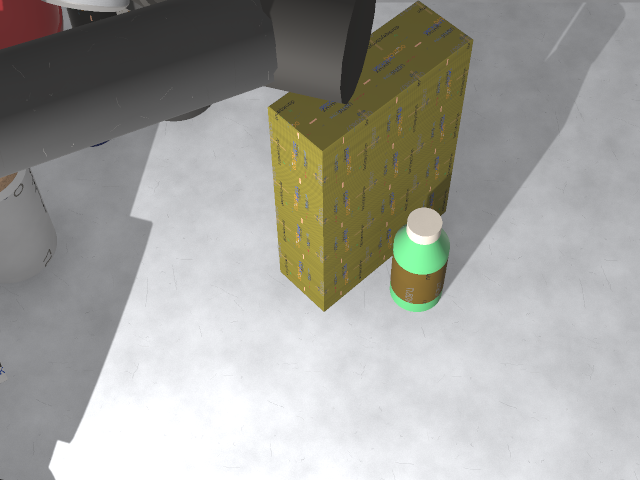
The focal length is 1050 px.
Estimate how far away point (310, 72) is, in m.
0.508
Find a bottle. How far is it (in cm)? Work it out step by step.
Position in the image: (419, 261)
Endpoints: (392, 256), (447, 262)
Size in the image = sqrt((447 - 392)^2 + (262 - 256)^2) = 55 px
Physical size ≈ 4.8 cm
Depth = focal length * physical size / size in the image = 1050 * 4.8 / 55 = 91.6 cm
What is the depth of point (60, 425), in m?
0.924
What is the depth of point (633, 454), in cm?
90.5
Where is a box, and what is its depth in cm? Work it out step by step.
Position in the image: (368, 154)
Endpoints: (277, 225), (468, 67)
Size in the image = sqrt((468 - 277)^2 + (225 - 67)^2) = 248 px
Physical size ≈ 21.5 cm
Depth = focal length * physical size / size in the image = 1050 * 21.5 / 248 = 91.0 cm
